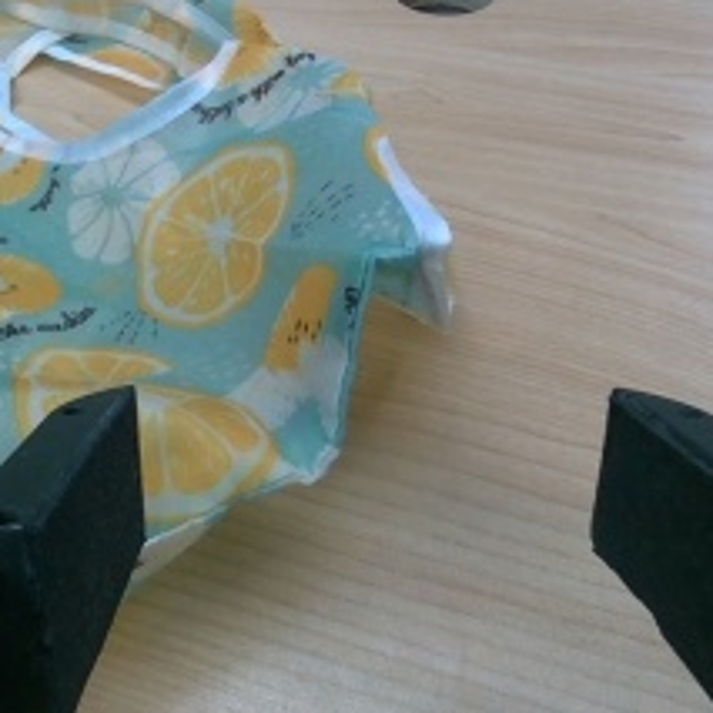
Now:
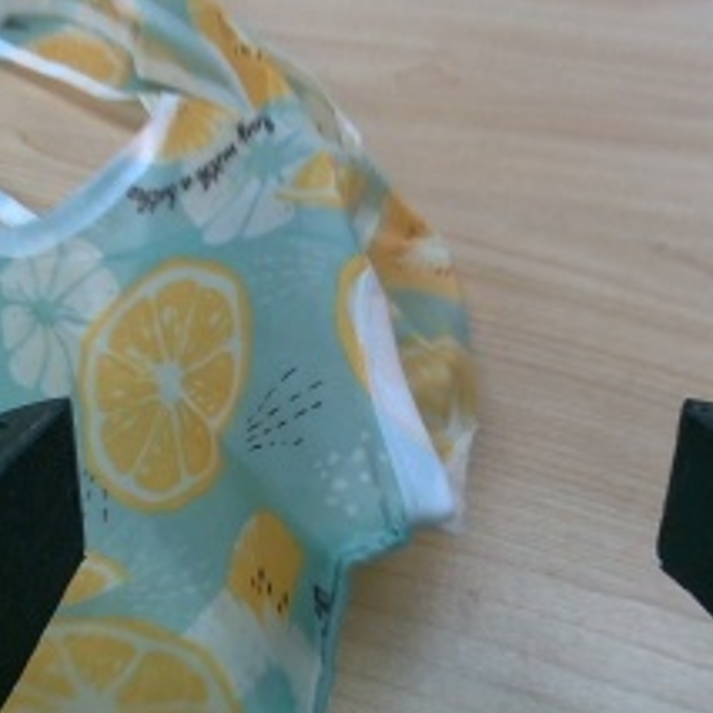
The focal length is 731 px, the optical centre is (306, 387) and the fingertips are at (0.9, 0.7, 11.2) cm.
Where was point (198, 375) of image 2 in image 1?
[247, 218]
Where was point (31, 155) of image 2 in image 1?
[84, 129]
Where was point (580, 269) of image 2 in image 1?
[538, 227]
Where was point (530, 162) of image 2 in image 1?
[499, 156]
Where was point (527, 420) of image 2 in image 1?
[494, 323]
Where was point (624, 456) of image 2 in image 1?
[571, 349]
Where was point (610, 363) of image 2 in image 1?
[562, 288]
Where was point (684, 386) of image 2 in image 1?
[620, 306]
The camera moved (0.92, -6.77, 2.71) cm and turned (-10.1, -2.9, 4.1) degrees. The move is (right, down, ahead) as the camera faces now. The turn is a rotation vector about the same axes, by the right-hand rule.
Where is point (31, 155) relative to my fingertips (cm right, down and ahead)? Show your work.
Same point in image 1: (84, 129)
Lens distortion: small
Without the rotation = (84, 129) rotated by (10.1, 2.9, -4.1) degrees = (84, -5)
Parallax in y = -5 - 155 = -160 px
Pixels from centre = -5 - 387 = -392 px
Depth = (focal length * move down - pixels from centre * move ahead) / parallax = (731 * (-6.77) - (-392) * 2.71) / (-160) = (-4948.87 - (-1062.32)) / (-160) = -3886.55 / (-160) = 24.3 cm
Right of the camera = (x - centre x) * depth / focal length = (31 - 306) * 24.3 / 731 = -9.1 cm
Down from the camera = (y - centre y) * depth / focal length = (155 - 387) * 24.3 / 731 = -7.7 cm
From the fingertips = (right, down, depth) - fingertips = (-9.1, -7.7, 24.3) - (0.9, 0.7, 11.2) = (-10.0, -8.4, 13.1) cm
Would the fingertips close on that exact spot? no
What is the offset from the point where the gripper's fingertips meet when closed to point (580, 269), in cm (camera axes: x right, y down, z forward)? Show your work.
Same point in image 1: (538, 227)
Lens distortion: small
Without the rotation = (538, 227) rotated by (10.1, 2.9, -4.1) degrees = (577, 61)
Parallax in y = 61 - 269 = -208 px
Pixels from centre = 61 - 387 = -326 px
Depth = (focal length * move down - pixels from centre * move ahead) / parallax = (731 * (-6.77) - (-326) * 2.71) / (-208) = (-4948.87 - (-883.46)) / (-208) = -4065.41 / (-208) = 19.5 cm
Right of the camera = (x - centre x) * depth / focal length = (580 - 306) * 19.5 / 731 = 7.3 cm
Down from the camera = (y - centre y) * depth / focal length = (269 - 387) * 19.5 / 731 = -3.1 cm
From the fingertips = (right, down, depth) - fingertips = (7.3, -3.1, 19.5) - (0.9, 0.7, 11.2) = (6.4, -3.8, 8.3) cm
Would the fingertips close on that exact spot? no
